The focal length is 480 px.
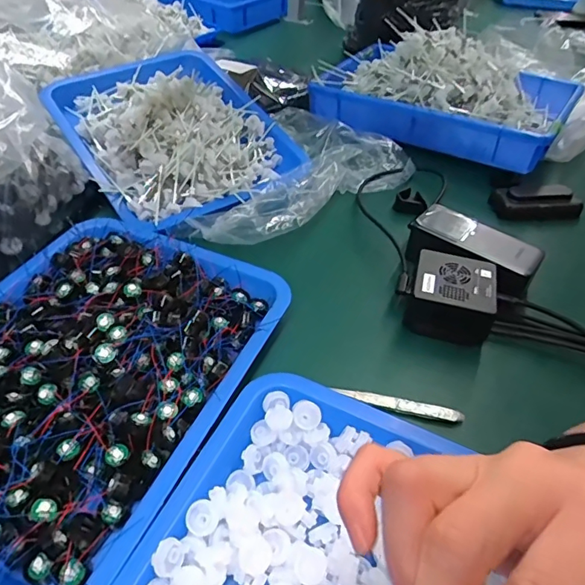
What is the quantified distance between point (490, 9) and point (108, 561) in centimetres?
167.7

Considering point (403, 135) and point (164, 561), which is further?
point (403, 135)

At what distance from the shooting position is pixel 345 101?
0.713 m

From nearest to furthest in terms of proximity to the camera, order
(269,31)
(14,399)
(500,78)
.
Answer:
(14,399) < (500,78) < (269,31)

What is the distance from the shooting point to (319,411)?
369 mm

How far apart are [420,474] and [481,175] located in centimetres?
60.9

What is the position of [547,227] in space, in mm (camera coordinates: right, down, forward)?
(320, -82, 600)

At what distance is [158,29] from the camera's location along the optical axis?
0.792 m

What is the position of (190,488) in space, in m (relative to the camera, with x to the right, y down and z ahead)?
(-0.071, 0.135, 0.330)

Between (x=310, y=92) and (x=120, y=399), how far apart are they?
1.856 feet

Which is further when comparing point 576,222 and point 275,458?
point 576,222

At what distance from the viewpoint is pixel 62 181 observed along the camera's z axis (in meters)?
0.534

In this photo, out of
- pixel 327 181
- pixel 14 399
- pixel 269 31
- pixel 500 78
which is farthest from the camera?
pixel 269 31

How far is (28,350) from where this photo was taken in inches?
15.71

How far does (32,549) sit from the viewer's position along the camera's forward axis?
303 millimetres

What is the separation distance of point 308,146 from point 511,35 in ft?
1.659

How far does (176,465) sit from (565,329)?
1.248ft

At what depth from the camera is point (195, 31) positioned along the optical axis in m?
0.974

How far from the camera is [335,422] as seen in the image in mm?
372

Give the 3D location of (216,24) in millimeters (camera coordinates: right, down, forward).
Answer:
(-164, -581, 1020)

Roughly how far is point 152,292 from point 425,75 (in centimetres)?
52.7

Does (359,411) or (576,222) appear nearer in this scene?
(359,411)

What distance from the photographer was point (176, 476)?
33.0 centimetres
